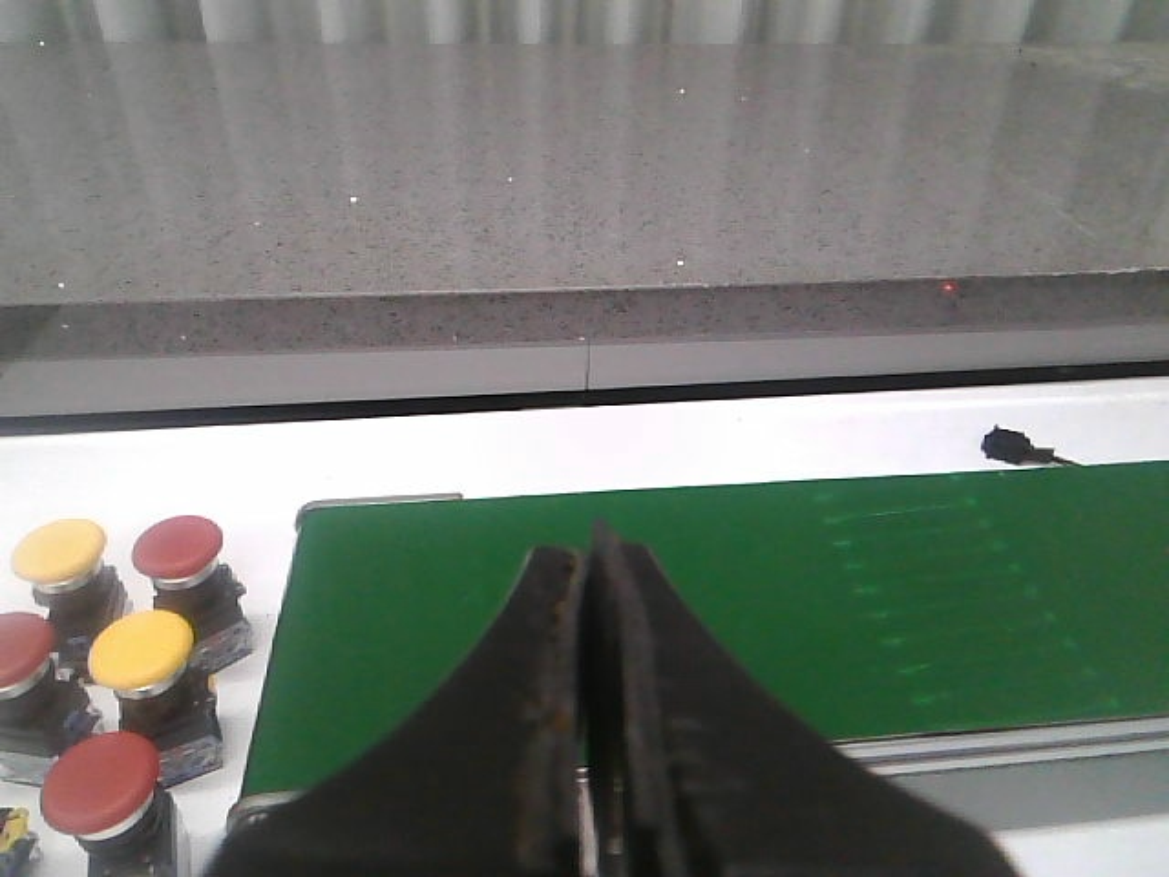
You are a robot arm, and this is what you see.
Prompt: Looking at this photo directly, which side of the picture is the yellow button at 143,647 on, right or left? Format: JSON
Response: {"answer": "left"}

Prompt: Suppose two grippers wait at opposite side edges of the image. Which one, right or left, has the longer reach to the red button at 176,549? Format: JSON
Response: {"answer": "right"}

